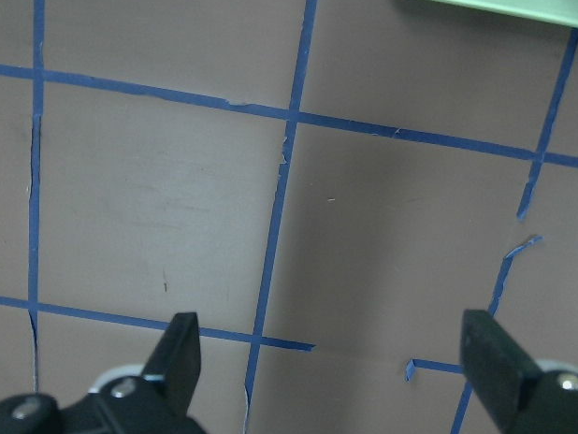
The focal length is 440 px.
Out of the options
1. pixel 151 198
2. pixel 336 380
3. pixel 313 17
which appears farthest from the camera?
pixel 336 380

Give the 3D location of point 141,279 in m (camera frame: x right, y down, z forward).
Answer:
(-0.152, 0.064, 0.454)

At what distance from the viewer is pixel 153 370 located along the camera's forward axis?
110mm

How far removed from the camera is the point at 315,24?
1.278 ft

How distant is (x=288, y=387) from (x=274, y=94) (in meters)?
0.311

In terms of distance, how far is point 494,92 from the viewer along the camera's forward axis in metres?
0.400

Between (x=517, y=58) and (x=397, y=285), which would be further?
(x=397, y=285)

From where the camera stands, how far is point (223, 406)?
1.609 ft

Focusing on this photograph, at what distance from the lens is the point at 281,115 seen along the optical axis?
410mm

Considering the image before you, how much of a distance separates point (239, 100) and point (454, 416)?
412 millimetres

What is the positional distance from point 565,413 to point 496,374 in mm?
31

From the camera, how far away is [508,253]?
438 millimetres

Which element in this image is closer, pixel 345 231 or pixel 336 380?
pixel 345 231

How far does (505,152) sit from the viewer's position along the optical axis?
0.413 m

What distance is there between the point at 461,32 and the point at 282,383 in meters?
0.395

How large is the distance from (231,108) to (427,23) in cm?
19.2

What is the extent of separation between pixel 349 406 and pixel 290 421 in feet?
0.225

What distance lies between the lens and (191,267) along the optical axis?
17.68 inches

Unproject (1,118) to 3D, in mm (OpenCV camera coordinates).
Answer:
(-272, -93, 417)

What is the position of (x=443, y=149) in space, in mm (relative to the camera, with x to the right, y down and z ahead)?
(147, -65, 414)

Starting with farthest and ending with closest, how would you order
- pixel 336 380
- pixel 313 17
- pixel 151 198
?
pixel 336 380
pixel 151 198
pixel 313 17

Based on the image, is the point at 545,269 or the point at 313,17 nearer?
the point at 313,17

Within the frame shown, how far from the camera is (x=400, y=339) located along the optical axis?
1.522ft
